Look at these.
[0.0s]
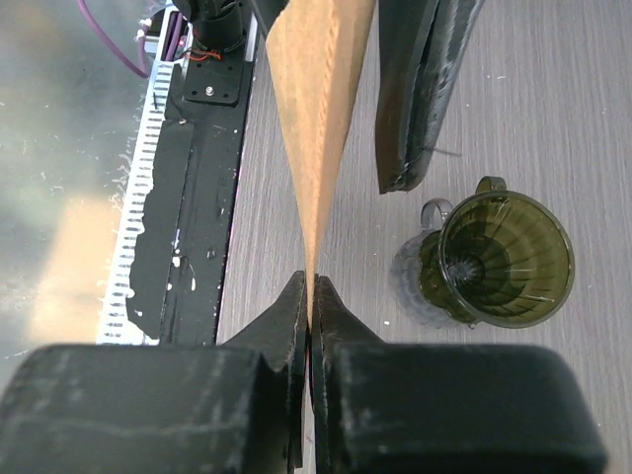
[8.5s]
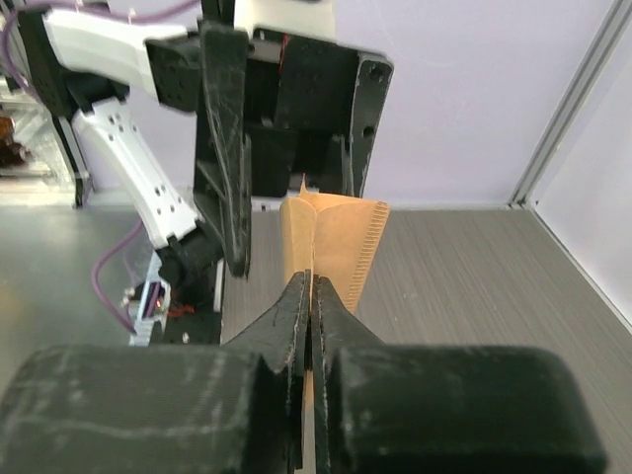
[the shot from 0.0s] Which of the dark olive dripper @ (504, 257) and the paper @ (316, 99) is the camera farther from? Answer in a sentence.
The farther one is the dark olive dripper.
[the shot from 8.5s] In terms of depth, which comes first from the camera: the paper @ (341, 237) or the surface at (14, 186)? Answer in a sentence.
The paper @ (341, 237) is closest.
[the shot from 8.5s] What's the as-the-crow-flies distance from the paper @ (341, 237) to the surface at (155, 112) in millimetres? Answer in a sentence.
I'd say 694 mm.
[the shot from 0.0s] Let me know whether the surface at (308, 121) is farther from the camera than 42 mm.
Yes
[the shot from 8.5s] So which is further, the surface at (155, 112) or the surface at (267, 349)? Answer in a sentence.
The surface at (155, 112) is the farther one.
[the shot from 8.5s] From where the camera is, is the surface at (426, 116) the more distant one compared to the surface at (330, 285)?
Yes
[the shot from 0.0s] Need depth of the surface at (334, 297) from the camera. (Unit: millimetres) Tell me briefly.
116 mm.
